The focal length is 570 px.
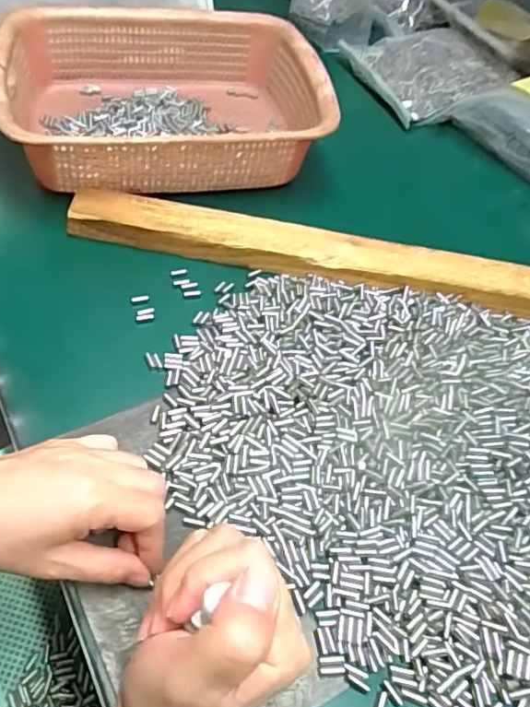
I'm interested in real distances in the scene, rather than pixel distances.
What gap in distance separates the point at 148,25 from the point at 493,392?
18.48 inches

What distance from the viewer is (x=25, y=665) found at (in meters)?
0.385

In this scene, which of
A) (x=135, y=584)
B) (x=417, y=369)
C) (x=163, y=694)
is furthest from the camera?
(x=417, y=369)

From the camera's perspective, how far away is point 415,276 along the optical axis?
468 mm

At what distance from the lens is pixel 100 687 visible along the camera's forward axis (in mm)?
273

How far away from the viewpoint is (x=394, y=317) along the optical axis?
0.442m

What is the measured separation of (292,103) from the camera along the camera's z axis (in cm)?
57.5

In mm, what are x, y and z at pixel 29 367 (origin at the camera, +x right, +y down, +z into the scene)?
(-211, 13, 483)

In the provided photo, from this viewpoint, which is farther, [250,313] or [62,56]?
[62,56]

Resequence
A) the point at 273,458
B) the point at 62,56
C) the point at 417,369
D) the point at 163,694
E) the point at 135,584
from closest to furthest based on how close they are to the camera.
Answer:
1. the point at 163,694
2. the point at 135,584
3. the point at 273,458
4. the point at 417,369
5. the point at 62,56

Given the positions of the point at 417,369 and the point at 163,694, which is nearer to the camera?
the point at 163,694

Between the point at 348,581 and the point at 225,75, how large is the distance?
1.737 ft

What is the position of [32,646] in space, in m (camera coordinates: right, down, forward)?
(-0.173, 0.218, 0.393)

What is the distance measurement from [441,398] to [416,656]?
0.546 feet

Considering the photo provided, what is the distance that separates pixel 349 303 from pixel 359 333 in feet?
0.095

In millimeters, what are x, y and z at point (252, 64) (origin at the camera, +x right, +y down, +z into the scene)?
(-17, -306, 619)

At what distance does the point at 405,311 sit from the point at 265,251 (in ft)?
0.390

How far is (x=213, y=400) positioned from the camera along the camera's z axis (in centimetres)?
37.7

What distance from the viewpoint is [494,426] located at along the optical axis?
1.284 ft

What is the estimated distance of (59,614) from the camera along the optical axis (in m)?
0.408

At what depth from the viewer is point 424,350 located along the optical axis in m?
0.427

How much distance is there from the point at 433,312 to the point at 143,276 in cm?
23.4

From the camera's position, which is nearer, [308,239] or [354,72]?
[308,239]
